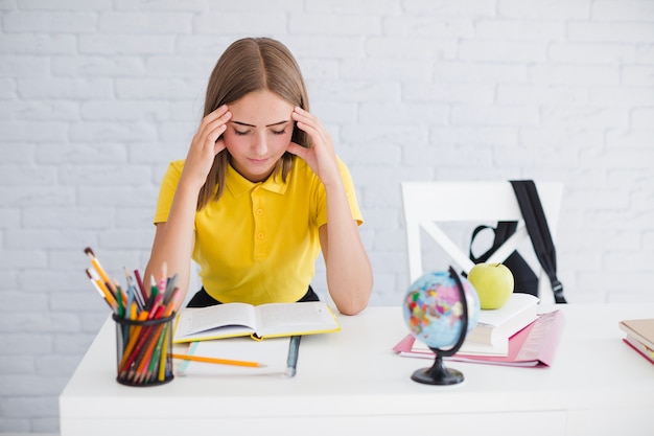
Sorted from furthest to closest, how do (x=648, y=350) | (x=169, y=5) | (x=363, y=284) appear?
(x=169, y=5) → (x=363, y=284) → (x=648, y=350)

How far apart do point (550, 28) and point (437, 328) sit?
168 centimetres

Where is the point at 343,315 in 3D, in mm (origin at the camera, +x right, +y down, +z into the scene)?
(30, 178, 1397)

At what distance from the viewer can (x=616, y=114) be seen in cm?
243

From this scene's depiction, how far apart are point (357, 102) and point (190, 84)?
509 millimetres

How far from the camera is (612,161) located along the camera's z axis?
2439 millimetres

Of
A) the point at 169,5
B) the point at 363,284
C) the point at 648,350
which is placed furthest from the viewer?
the point at 169,5

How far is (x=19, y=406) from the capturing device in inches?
94.4

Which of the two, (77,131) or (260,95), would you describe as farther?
(77,131)

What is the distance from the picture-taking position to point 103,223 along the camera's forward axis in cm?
232

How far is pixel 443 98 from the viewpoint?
7.75 feet

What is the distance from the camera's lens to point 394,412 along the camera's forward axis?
98 centimetres

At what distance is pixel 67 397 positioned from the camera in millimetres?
952

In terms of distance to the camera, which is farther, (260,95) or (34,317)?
(34,317)

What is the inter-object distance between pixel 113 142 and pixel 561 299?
1379 mm

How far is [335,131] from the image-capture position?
2.35m

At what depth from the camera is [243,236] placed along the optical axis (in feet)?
5.32

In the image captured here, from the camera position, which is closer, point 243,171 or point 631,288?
point 243,171

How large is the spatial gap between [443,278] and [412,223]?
2.57 ft

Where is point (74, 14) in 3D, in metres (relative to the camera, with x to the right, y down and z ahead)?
(-0.74, -0.60, 2.24)

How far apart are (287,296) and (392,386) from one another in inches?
27.5

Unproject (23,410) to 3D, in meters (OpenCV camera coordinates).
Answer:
(-0.96, 0.61, 2.40)

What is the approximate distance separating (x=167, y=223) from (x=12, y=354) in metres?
1.19
